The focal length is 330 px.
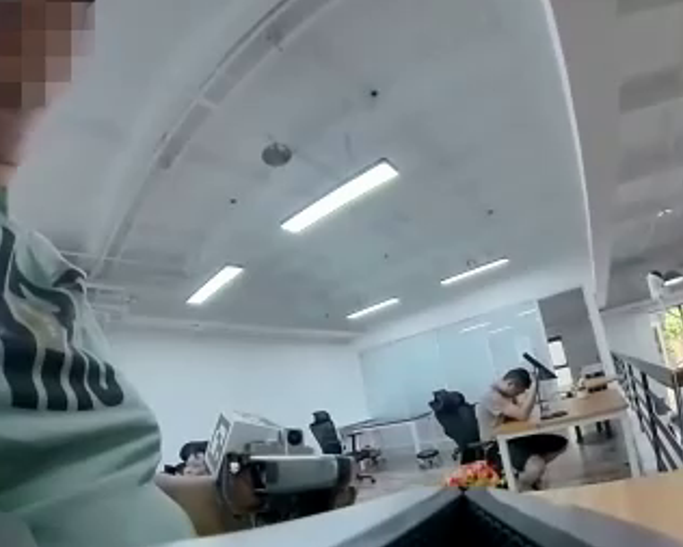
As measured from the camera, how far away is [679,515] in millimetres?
322

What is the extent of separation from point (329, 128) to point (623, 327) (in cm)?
632.8

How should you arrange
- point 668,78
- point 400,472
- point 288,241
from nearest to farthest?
point 668,78 → point 400,472 → point 288,241

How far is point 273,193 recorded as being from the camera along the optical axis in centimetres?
405.0

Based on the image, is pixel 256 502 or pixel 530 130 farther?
pixel 530 130

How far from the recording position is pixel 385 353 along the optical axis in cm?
628.8

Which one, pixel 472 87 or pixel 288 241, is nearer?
pixel 472 87

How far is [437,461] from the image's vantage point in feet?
13.830

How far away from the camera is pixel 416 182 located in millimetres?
4059

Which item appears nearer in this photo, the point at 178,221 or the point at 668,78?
the point at 668,78

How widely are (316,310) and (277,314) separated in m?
0.812

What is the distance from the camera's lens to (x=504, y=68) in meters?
2.459

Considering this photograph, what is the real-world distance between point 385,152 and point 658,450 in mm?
3801

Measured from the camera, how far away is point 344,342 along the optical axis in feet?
22.920

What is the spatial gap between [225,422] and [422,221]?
488.0 cm

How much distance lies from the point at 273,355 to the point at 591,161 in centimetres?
555.4

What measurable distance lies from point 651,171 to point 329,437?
19.549ft

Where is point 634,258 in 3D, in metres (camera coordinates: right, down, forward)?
(6.196, -0.618, 5.280)

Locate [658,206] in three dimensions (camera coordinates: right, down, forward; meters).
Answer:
(5.044, -1.428, 3.803)

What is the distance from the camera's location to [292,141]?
332.6 centimetres

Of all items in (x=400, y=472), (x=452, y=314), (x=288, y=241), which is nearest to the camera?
(x=400, y=472)

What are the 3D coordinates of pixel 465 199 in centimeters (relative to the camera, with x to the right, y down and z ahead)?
(167.9, -109.0, 443.4)

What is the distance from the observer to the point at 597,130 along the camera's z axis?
3.816 feet
